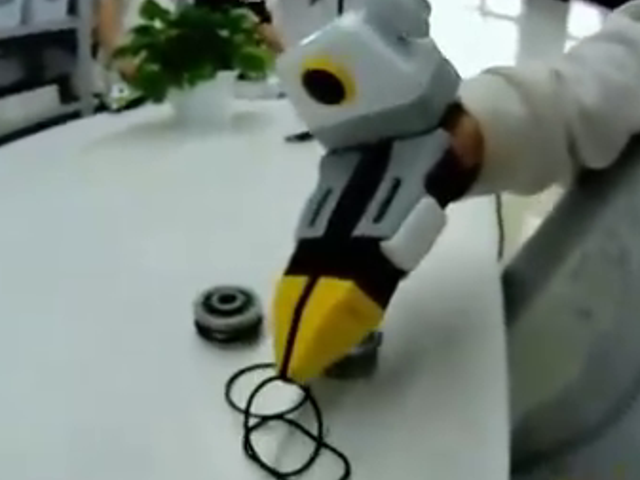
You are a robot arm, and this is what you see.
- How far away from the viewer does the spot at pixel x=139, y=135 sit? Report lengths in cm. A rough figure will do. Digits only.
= 78
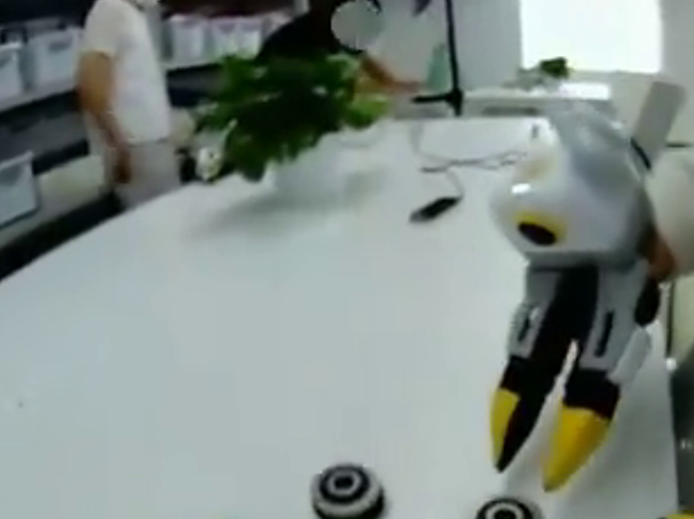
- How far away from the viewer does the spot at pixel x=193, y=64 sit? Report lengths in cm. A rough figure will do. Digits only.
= 254
